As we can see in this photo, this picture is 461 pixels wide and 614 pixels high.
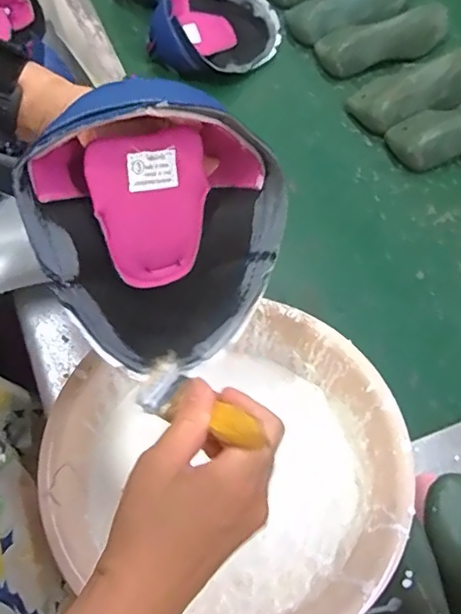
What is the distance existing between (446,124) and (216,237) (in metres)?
0.574

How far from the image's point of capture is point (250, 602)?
48.0 cm

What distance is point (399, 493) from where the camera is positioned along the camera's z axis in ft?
1.527

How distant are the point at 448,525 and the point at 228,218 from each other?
13.94 inches

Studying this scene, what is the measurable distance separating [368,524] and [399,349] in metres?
0.300

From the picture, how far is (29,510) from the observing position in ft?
1.657

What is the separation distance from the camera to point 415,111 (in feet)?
2.853

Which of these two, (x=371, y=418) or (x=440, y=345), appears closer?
(x=371, y=418)

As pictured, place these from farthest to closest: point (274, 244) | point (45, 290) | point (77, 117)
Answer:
point (45, 290) > point (274, 244) > point (77, 117)

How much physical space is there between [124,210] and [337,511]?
343 mm

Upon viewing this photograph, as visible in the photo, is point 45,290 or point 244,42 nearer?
point 45,290

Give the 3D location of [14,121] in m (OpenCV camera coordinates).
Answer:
(-0.158, -0.136, 0.404)

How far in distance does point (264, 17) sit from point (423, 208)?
1.474 ft

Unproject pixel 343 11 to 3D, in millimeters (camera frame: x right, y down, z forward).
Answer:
(193, -508, 992)

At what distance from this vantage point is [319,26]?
99.1 centimetres

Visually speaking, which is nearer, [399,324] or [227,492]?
[227,492]

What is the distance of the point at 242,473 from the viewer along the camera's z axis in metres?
0.293

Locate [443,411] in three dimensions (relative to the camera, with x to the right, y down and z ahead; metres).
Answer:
(0.254, 0.126, 0.682)

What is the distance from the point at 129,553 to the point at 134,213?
0.218 meters

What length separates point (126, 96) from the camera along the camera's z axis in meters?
0.351

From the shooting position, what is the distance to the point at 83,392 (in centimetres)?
51.0

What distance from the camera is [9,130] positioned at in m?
0.409

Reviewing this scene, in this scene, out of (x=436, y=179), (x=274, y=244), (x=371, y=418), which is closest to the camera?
(x=274, y=244)
